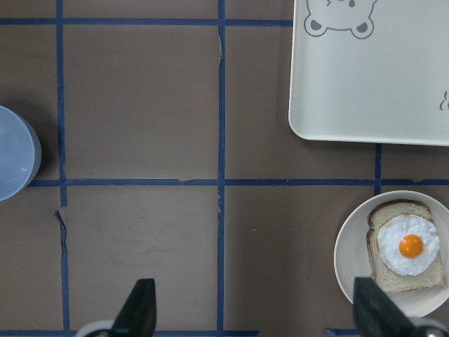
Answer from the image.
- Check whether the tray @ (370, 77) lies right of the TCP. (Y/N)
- Y.
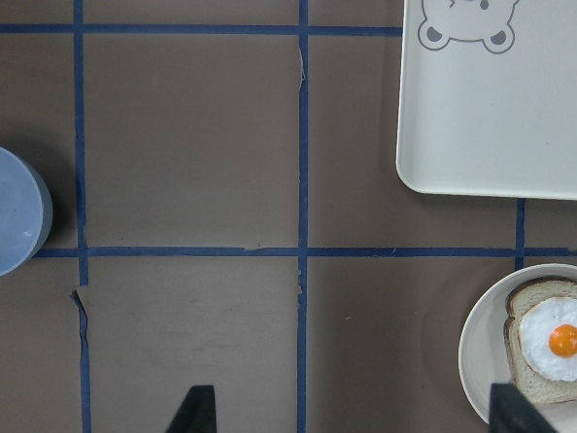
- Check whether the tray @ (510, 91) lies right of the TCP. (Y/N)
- Y.
